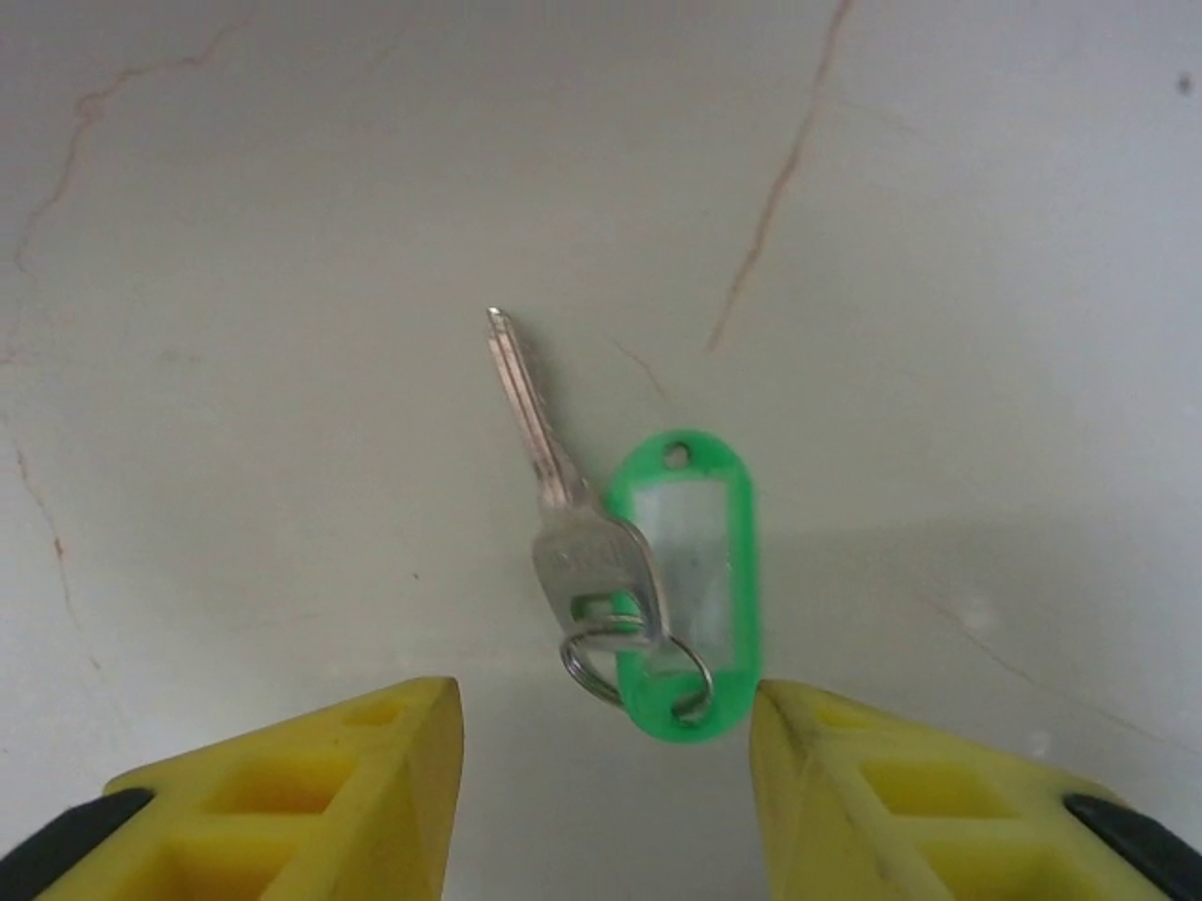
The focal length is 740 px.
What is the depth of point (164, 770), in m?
0.068
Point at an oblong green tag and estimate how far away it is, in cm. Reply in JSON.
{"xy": [682, 487], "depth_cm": 10.9}
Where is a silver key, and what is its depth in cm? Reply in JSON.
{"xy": [590, 554], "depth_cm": 11.2}
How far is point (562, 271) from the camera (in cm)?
10.6
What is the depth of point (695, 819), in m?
0.123
